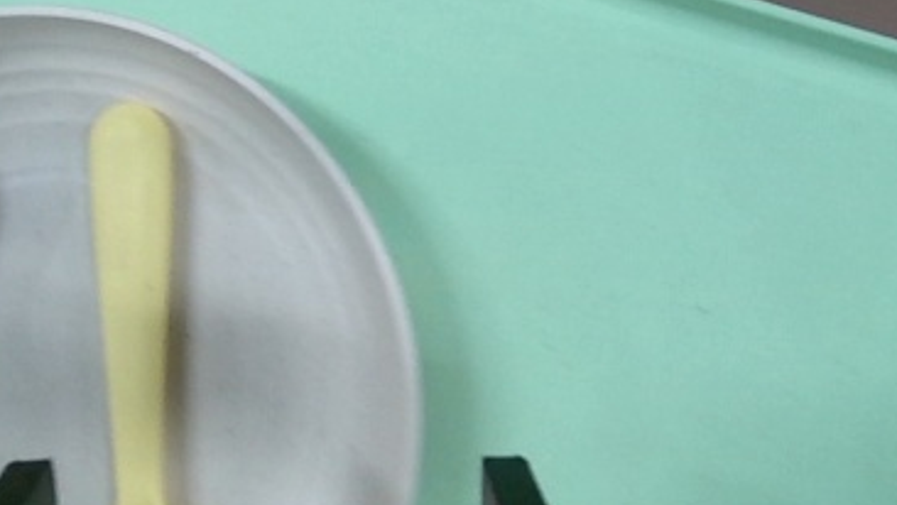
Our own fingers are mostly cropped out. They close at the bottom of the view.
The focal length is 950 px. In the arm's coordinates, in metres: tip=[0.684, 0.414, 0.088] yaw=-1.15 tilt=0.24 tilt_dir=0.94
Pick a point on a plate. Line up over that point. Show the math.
Plate: pixel (295, 452)
Going straight down, the gripper lands at: (326, 407)
Error right in the picture ≈ -0.008 m
Error up in the picture ≈ -0.012 m
Picture right, in the arm's axes = (cos(yaw), sin(yaw)) = (cos(-1.15), sin(-1.15)) = (0.408, -0.913)
Picture up, in the arm's axes = (-sin(yaw), cos(yaw)) = (0.913, 0.408)
Move = error right * picture right + error up * picture up = -0.008 * (0.408, -0.913) + (-0.012) * (0.913, 0.408) = (-0.014, 0.002) m
Target = tip + move = (0.684, 0.414) + (-0.014, 0.002) = (0.670, 0.416) m
Distance to move = sqrt((-0.014)^2 + 0.002^2) = 0.014 m
Lined up before moving (within 0.02 m)? 0.014 < 0.02, so yes
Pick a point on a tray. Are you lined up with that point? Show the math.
Tray: pixel (726, 246)
Going straight down, the gripper lands at: (326, 407)
Error right in the picture ≈ 0.103 m
Error up in the picture ≈ 0.040 m
Picture right, in the arm's axes = (cos(yaw), sin(yaw)) = (cos(-1.15), sin(-1.15)) = (0.408, -0.913)
Picture up, in the arm's axes = (-sin(yaw), cos(yaw)) = (0.913, 0.408)
Move = error right * picture right + error up * picture up = 0.103 * (0.408, -0.913) + 0.040 * (0.913, 0.408) = (0.079, -0.078) m
Target = tip + move = (0.684, 0.414) + (0.079, -0.078) = (0.763, 0.336) m
Distance to move = sqrt(0.079^2 + (-0.078)^2) = 0.111 m
Lined up (within 0.02 m)? 0.111 >= 0.02, so no
